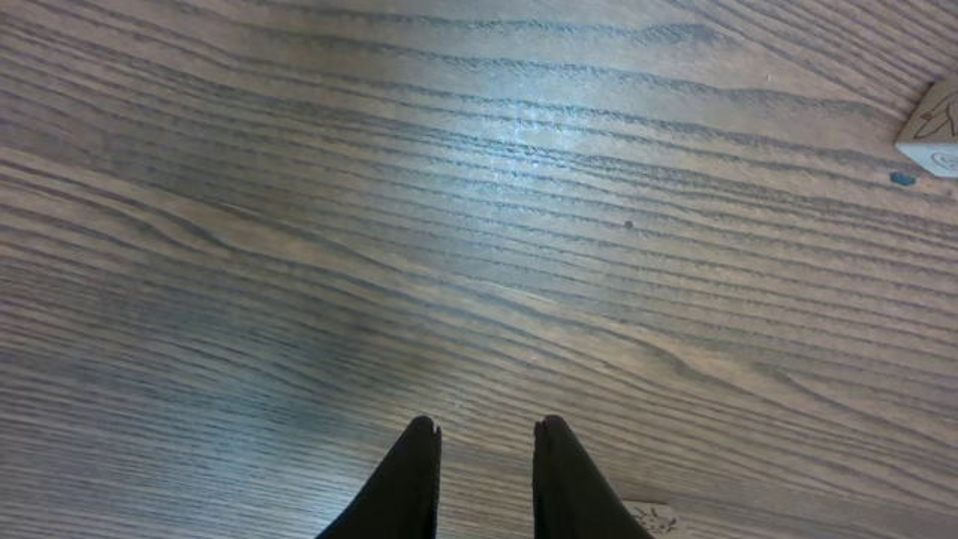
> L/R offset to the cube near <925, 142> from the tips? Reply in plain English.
Compared with the fingertips, the cube near <925, 142> sits off to the side by 18.1 centimeters right.
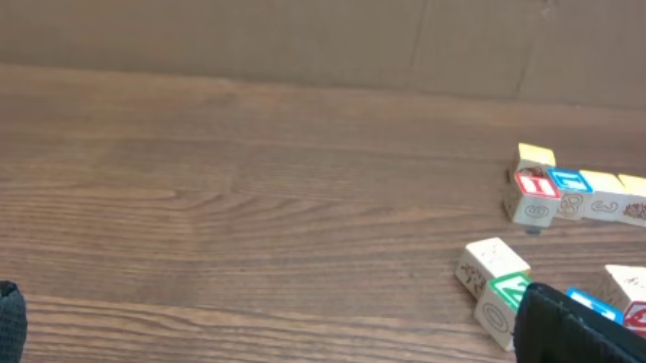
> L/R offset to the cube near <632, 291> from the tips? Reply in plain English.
Compared with the fingertips, the cube near <632, 291> sits off to the side by 23.2 centimeters right.
